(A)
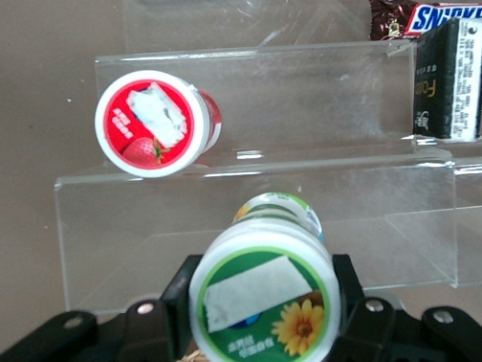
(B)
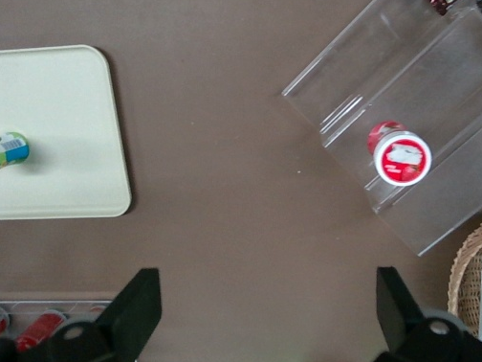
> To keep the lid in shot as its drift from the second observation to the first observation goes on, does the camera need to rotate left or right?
left
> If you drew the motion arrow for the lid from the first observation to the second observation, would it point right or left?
right
